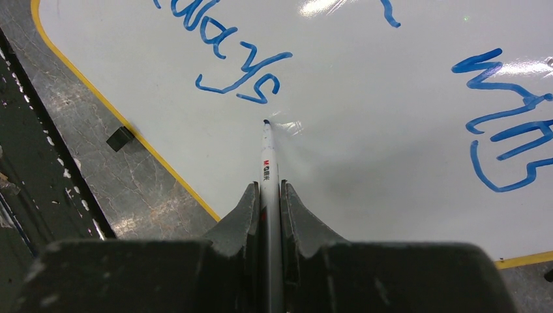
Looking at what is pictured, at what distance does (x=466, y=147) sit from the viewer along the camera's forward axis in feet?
0.497

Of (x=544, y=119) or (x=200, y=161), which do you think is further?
(x=200, y=161)

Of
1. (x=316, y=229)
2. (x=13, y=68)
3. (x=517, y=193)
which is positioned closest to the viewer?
(x=316, y=229)

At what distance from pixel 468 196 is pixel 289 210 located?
12.5cm

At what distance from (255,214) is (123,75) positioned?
177mm

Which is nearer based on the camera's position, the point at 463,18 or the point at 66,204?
the point at 463,18

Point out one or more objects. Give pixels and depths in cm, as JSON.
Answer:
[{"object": "marker", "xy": [268, 156], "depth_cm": 15.8}]

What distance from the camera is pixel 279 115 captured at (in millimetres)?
182

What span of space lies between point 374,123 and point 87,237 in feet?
0.918

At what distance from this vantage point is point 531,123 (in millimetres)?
135

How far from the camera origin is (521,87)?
130 mm

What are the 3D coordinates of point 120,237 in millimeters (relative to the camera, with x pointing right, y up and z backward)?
(-153, -79, -277)

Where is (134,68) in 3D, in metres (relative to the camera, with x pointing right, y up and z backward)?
(-0.103, 0.065, -0.206)

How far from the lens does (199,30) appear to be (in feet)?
0.564

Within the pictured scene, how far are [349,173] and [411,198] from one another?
41 millimetres

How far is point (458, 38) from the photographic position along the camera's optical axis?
0.128 meters

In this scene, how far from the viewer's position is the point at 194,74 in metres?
0.190

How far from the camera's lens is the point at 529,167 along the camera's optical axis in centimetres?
14.6
